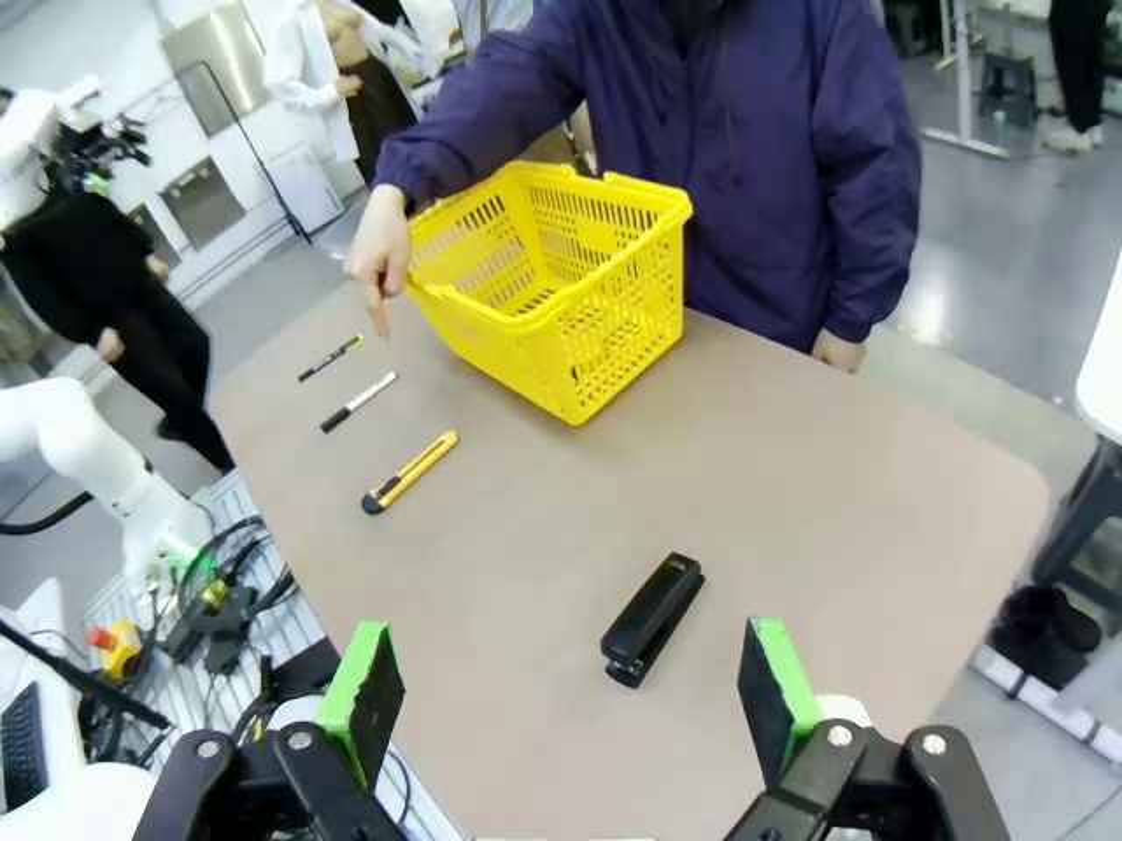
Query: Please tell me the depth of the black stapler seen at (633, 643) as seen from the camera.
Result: The black stapler seen at (633, 643) sits about 48.7 centimetres away.
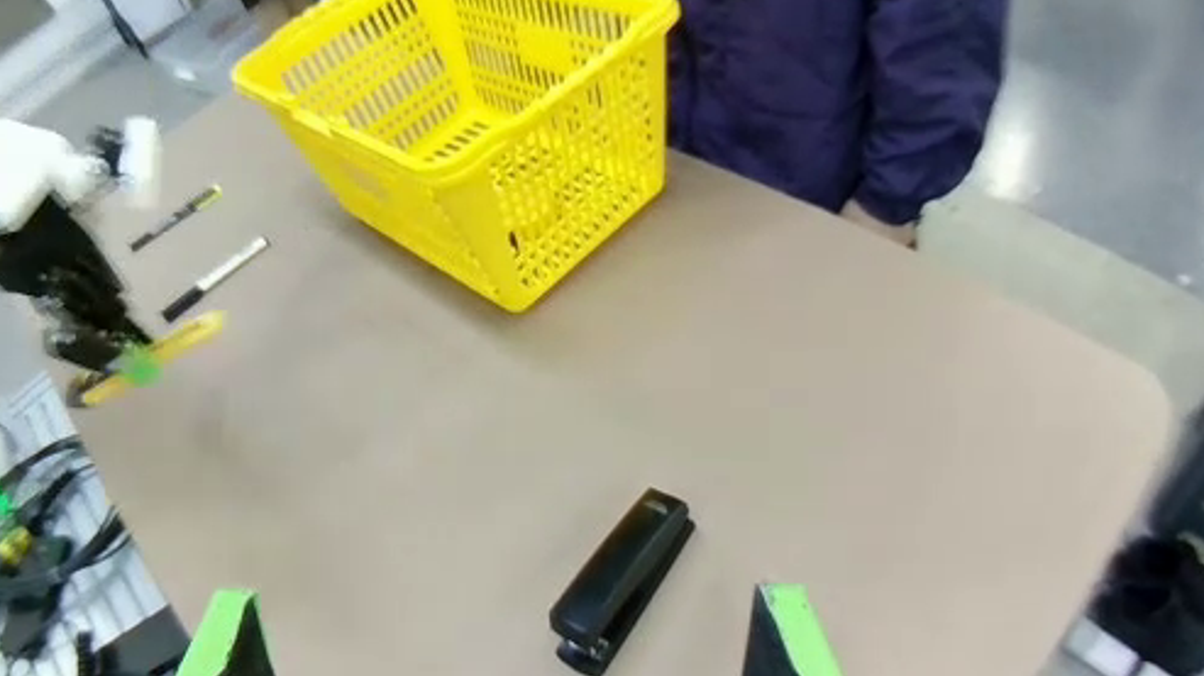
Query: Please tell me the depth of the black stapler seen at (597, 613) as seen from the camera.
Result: The black stapler seen at (597, 613) sits about 49.1 centimetres away.
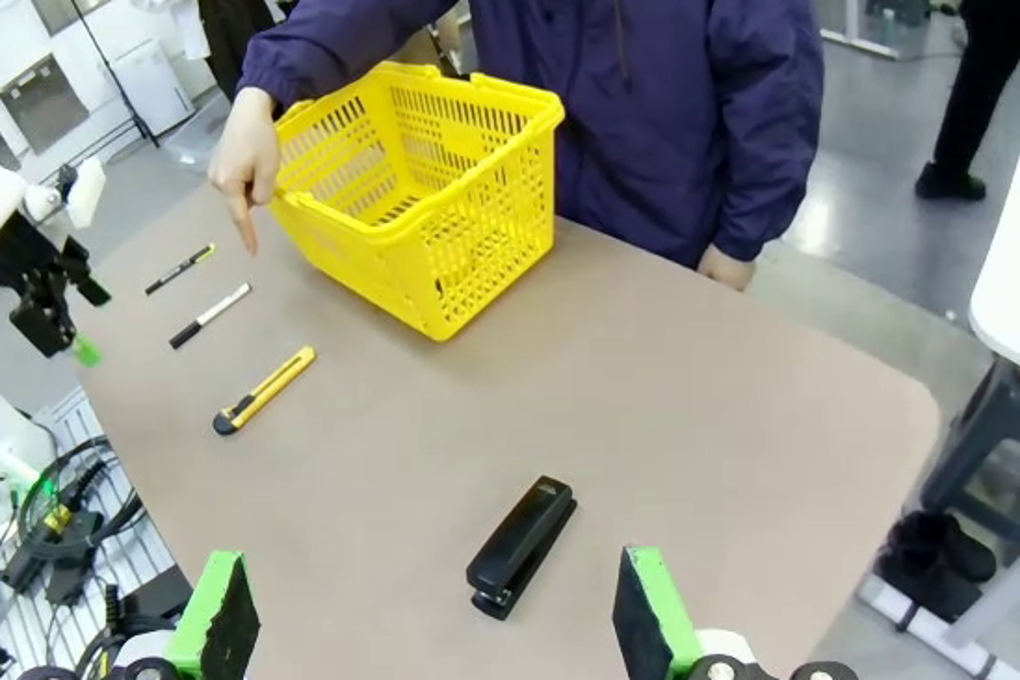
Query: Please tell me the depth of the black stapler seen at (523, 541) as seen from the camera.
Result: The black stapler seen at (523, 541) sits about 50.3 centimetres away.
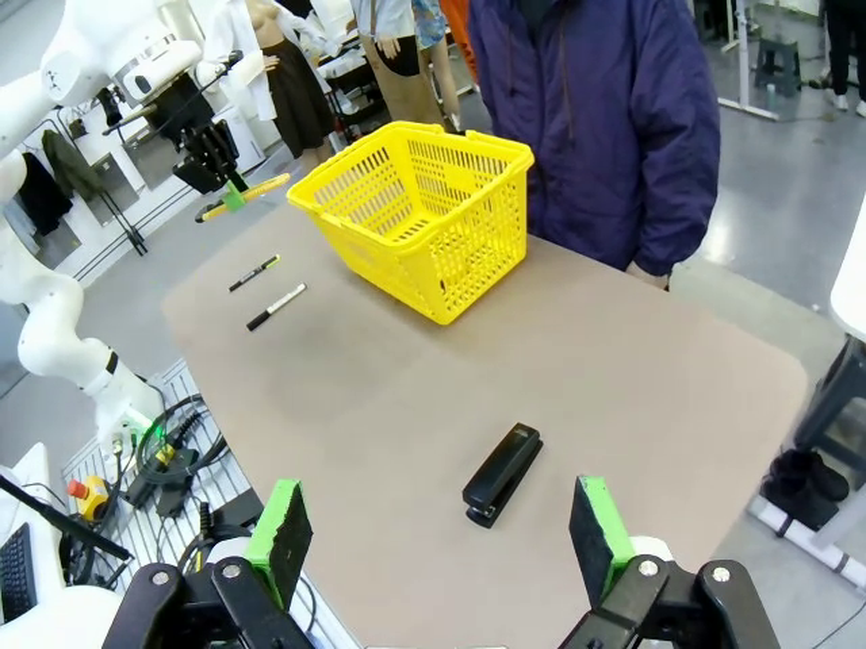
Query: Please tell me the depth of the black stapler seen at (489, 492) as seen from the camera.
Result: The black stapler seen at (489, 492) sits about 48.9 centimetres away.
